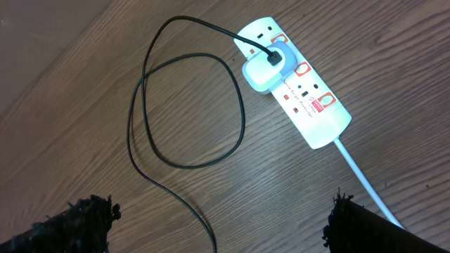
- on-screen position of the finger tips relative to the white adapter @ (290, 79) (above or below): below
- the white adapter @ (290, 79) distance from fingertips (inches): 10
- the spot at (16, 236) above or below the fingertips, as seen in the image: below
